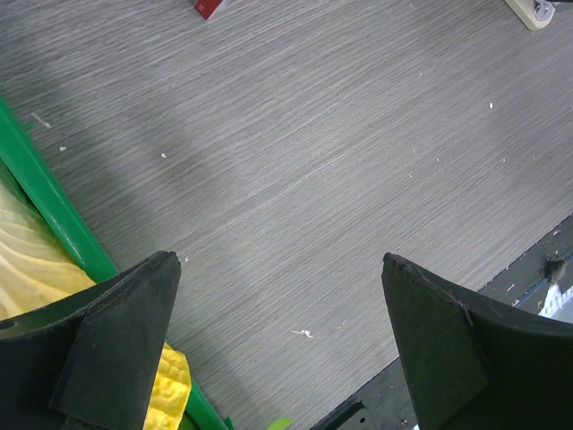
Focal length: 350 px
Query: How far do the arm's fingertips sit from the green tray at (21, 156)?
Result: 12 cm
